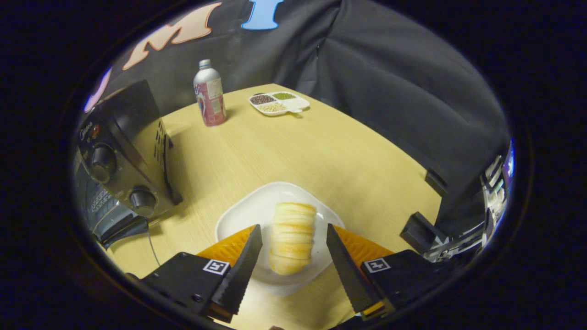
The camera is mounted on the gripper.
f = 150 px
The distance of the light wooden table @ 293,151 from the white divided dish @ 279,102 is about 21.4 centimeters.
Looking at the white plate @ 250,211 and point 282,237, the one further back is the white plate @ 250,211.
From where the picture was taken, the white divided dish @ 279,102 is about 37.9 centimeters away.
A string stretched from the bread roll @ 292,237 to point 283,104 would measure 37.3 centimeters.
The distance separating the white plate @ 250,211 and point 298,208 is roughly 6.4 centimeters.
